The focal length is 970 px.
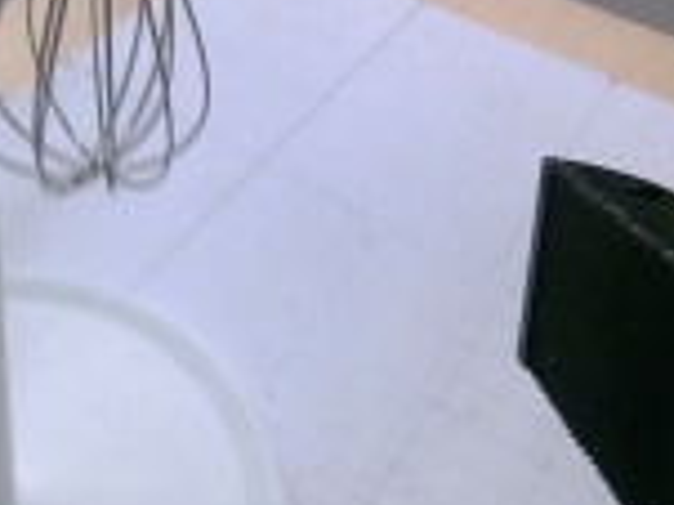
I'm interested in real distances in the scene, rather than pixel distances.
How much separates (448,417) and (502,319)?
0.208 feet

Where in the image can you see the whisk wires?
[104,20]

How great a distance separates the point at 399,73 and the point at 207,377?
25.5 cm

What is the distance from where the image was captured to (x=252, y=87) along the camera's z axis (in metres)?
0.54

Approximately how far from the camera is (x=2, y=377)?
28.1cm

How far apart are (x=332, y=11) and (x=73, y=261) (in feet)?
0.86

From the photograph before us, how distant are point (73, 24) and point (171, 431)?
0.29 metres

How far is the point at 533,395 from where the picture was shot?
43.1 cm

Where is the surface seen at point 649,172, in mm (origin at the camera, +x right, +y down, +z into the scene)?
(162, -44, 550)

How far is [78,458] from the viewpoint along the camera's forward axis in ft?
1.15

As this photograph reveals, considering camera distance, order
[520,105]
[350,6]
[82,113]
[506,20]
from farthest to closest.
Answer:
[506,20] → [350,6] → [520,105] → [82,113]

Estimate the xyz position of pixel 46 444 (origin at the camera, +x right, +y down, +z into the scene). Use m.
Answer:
(-0.108, 0.072, 0.352)

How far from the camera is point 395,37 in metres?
0.60

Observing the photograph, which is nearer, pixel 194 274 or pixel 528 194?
pixel 194 274

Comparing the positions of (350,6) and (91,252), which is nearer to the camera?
(91,252)

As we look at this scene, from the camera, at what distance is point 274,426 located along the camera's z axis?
39.2 cm

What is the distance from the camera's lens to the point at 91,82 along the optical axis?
51.6 cm

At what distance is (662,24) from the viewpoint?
76.62 inches
